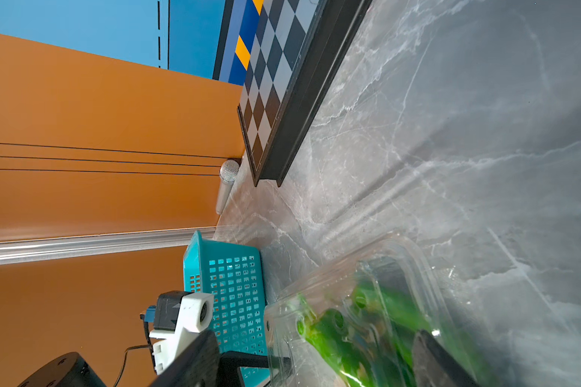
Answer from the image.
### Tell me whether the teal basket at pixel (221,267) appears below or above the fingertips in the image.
In the image, the teal basket at pixel (221,267) is above the fingertips.

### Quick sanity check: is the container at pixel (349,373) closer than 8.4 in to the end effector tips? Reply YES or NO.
YES

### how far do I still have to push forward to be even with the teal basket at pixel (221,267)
That'd be 25.3 cm.

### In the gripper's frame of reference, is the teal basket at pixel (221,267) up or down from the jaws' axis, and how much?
You'd move 18.1 cm down.

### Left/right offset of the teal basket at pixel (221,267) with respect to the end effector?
I'd say 14.9 cm left.

